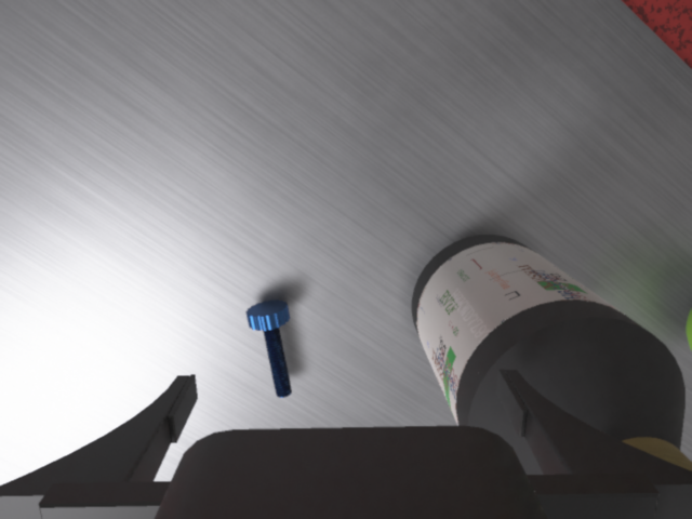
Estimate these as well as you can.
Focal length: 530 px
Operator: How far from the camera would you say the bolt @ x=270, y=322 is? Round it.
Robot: about 0.23 meters
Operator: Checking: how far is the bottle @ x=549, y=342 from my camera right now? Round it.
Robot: about 0.15 meters
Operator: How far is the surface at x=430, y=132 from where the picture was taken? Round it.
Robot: about 0.23 meters
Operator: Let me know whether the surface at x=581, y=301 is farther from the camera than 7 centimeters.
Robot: yes
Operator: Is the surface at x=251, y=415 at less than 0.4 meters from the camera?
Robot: yes
